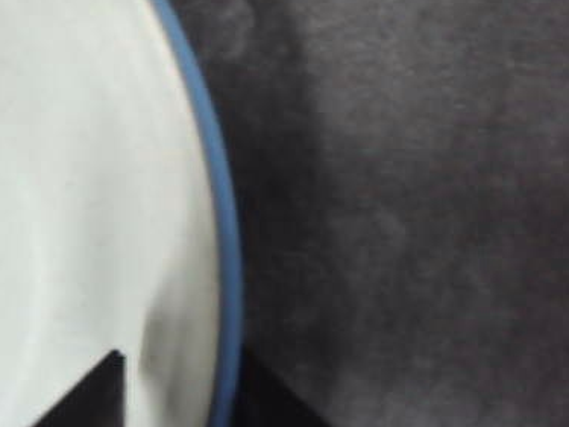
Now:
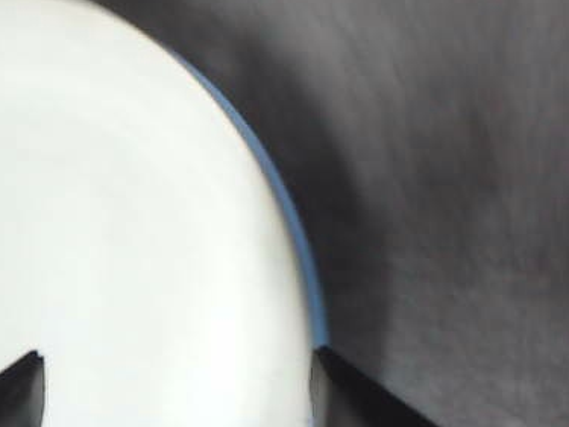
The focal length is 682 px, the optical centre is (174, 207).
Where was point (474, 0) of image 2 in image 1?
out of view
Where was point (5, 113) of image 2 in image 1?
out of view
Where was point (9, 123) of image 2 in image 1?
out of view
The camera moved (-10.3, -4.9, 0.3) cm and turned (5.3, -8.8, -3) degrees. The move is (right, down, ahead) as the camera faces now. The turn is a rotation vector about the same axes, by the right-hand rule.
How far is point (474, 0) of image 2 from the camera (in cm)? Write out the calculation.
In image 1: out of view, so can't triangulate
Depth ≈ 17.7 cm
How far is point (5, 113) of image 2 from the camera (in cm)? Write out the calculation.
In image 1: out of view, so can't triangulate
Depth ≈ 22.8 cm
